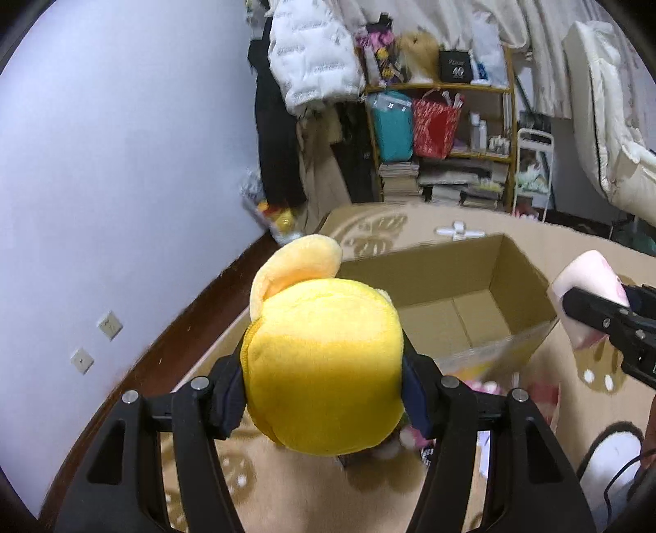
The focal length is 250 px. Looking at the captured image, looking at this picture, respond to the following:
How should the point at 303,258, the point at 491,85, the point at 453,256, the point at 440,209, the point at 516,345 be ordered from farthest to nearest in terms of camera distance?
the point at 491,85
the point at 440,209
the point at 453,256
the point at 516,345
the point at 303,258

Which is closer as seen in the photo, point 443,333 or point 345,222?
point 443,333

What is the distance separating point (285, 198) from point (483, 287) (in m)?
0.982

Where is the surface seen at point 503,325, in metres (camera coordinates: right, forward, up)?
(0.260, 0.294, -0.084)

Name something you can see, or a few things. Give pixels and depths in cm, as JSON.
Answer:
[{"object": "open cardboard box", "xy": [451, 283], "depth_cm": 33.2}, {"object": "yellow plush toy", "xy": [324, 365], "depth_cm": 8.2}]

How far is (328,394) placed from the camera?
83 mm

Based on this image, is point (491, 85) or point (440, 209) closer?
point (440, 209)

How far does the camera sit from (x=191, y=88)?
2.638ft

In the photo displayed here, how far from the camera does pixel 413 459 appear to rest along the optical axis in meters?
0.201

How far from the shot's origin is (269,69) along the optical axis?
78.7 cm

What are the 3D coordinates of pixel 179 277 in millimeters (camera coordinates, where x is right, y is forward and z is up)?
(-650, 1006, -43)

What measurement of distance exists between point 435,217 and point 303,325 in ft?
1.862

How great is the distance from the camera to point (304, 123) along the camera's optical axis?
0.977 metres

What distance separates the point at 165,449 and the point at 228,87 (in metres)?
1.388

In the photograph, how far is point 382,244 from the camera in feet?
1.721

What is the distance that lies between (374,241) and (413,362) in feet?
1.538

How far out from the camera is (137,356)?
0.835m

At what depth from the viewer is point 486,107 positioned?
35.06 inches
